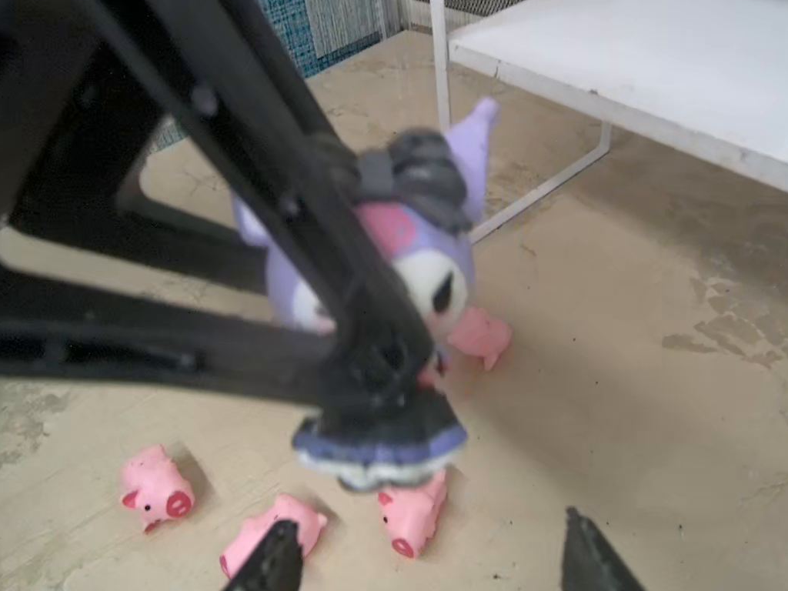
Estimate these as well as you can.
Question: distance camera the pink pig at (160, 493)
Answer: 27.6 cm.

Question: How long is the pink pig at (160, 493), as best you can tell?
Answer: 3.9 cm.

